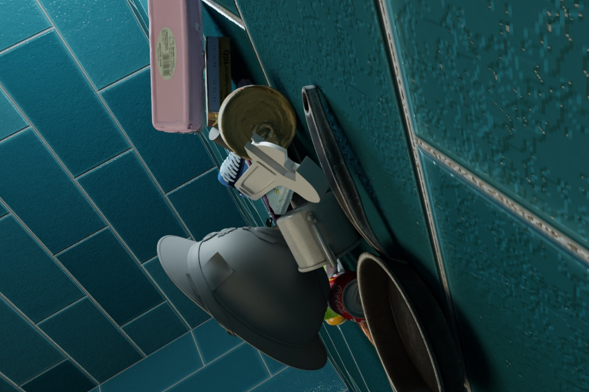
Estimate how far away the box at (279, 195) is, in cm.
73.7
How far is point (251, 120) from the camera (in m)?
0.589
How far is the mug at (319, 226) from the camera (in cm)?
61.3
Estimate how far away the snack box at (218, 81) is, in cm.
80.4
